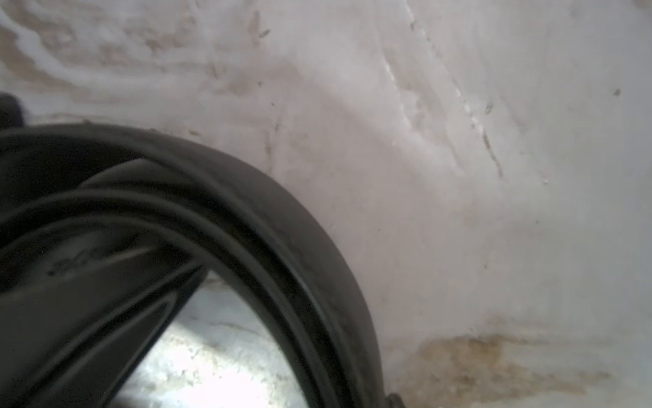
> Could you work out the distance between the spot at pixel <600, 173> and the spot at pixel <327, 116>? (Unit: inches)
3.1 inches.
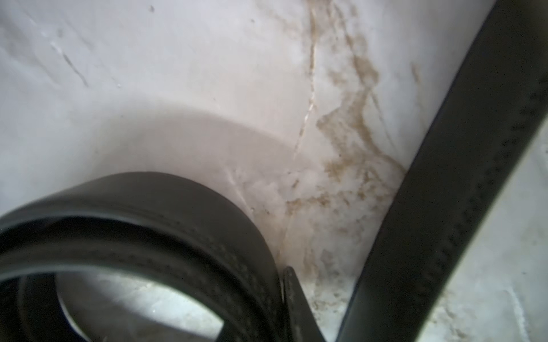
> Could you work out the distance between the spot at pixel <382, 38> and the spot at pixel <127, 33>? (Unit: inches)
3.8 inches.
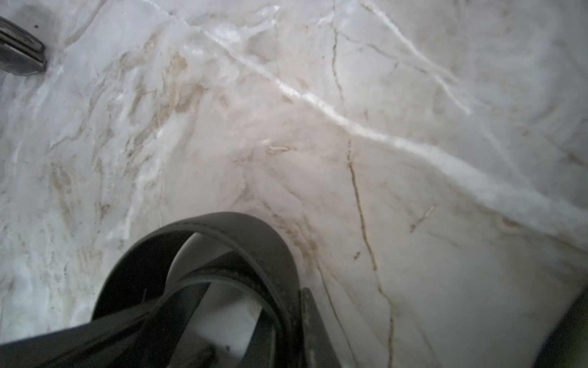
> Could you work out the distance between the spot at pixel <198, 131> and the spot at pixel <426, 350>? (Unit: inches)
6.3 inches.
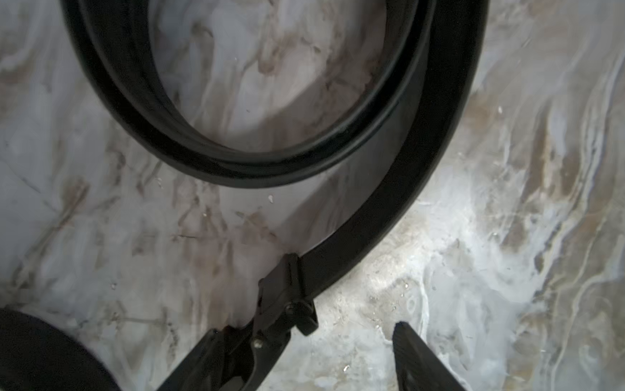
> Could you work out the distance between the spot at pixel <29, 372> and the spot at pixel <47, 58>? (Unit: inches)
5.7 inches.
